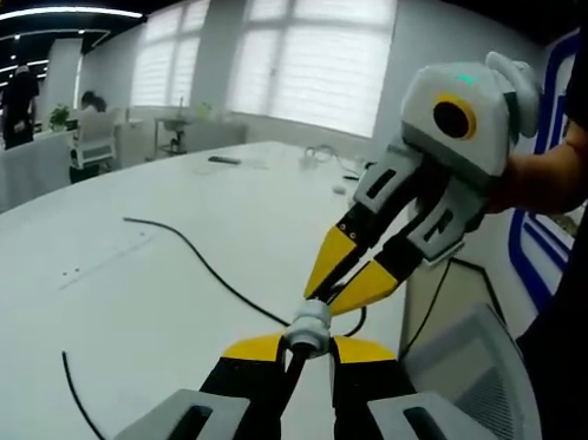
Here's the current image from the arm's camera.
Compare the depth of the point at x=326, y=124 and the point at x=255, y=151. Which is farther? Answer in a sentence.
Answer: Checking the point at x=326, y=124 against the point at x=255, y=151, the farther from the camera turns out to be the point at x=326, y=124.
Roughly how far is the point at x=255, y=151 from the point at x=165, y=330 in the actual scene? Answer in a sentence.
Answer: The actual distance between the point at x=255, y=151 and the point at x=165, y=330 is close to 1.44 m.
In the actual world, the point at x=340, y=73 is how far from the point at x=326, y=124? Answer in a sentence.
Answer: The 3D distance between the point at x=340, y=73 and the point at x=326, y=124 comes to 0.56 m.
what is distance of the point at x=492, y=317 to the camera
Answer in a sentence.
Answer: The point at x=492, y=317 lies at roughly 0.22 m from the camera.
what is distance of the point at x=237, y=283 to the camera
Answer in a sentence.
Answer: The range from the camera to the point at x=237, y=283 is 0.46 m.
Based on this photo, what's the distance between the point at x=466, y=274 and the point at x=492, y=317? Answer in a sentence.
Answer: Measured in 3D, the distance from the point at x=466, y=274 to the point at x=492, y=317 is 2.43 m.
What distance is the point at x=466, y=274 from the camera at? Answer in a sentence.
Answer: In this image, the depth of the point at x=466, y=274 is roughly 2.08 m.
